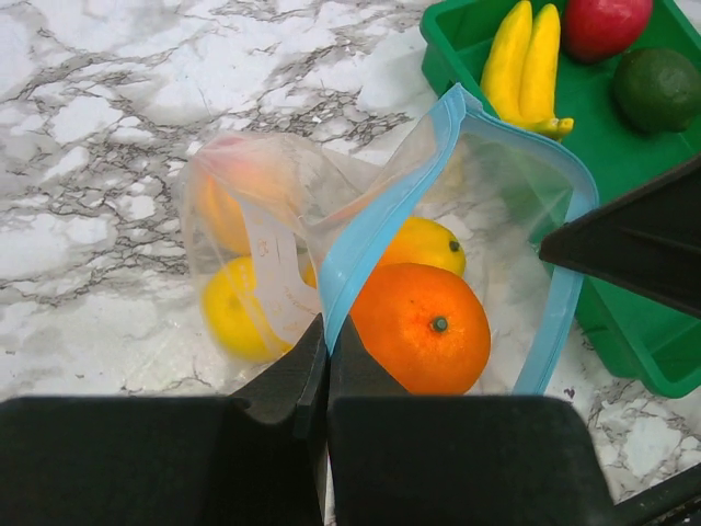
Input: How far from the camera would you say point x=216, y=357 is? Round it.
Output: 34 cm.
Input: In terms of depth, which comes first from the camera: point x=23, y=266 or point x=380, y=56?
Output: Point x=23, y=266.
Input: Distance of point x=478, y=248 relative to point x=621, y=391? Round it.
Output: 18 cm.
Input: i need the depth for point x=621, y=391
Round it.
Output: 37 cm.
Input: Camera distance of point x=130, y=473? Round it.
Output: 3 cm.
